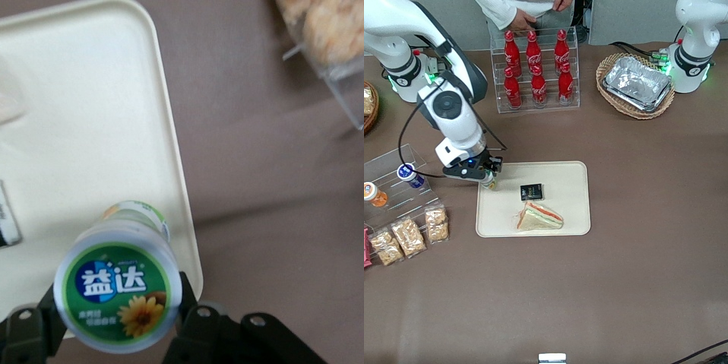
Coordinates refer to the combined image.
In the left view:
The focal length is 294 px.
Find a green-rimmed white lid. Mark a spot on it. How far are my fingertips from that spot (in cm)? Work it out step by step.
Where the fingertips would meet: pixel (125, 283), depth ≈ 15.5 cm
Green-rimmed white lid: pixel (118, 296), depth ≈ 12.2 cm
Forward = object depth - fingertip depth = 12.2 - 15.5 = -3.3 cm
Right of the fingertips ≈ -0.1 cm
Down from the fingertips ≈ -0.6 cm
Distance = √(forward² + right² + down²) = √((-3.3)² + (-0.1)² + (-0.6)²) = 3.4 cm
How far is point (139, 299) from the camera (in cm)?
12.1
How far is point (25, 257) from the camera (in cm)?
25.5
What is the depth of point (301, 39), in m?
0.200
